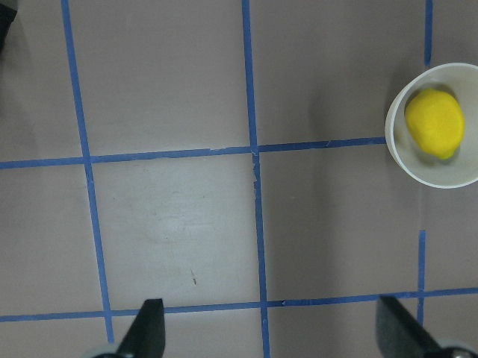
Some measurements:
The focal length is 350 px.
- In the tool frame, what's the up-or-down component of the offset to the lemon at <434, 115> from the tool axis?
- 10.8 cm up.
- My fingers vs the lemon at <434, 115>: how far apart, left to right?
- 22.7 cm right.
